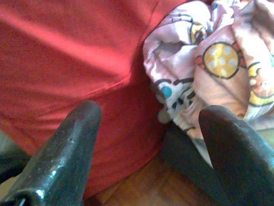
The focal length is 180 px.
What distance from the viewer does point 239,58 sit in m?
0.302

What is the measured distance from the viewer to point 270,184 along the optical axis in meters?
0.053

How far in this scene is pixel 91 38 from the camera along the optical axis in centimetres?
26.1

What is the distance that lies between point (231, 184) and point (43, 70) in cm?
25.5

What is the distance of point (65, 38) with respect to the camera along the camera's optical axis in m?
0.235

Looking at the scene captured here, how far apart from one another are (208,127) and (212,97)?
24.8 centimetres

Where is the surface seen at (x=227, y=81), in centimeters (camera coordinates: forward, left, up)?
(30.5, -16.1, 3.9)

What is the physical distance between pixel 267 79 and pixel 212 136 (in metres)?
0.251

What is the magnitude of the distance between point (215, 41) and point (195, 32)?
0.057 m

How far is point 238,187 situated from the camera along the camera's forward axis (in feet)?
0.217

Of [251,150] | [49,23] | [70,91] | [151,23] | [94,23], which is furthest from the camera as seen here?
[151,23]

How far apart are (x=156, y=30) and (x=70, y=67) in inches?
8.21

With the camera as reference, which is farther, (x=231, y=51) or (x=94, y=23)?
(x=231, y=51)

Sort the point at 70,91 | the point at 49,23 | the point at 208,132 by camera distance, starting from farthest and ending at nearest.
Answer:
1. the point at 70,91
2. the point at 49,23
3. the point at 208,132

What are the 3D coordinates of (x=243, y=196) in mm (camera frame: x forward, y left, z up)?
(63, -40, -35)

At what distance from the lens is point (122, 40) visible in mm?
310

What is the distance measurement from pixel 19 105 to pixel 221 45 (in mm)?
361

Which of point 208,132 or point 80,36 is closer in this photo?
point 208,132

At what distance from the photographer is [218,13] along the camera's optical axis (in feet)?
1.347

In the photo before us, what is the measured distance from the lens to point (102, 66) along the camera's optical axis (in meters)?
0.289

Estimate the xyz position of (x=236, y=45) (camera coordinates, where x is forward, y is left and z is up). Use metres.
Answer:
(0.310, -0.180, 0.104)

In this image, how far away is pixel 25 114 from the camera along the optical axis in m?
0.274
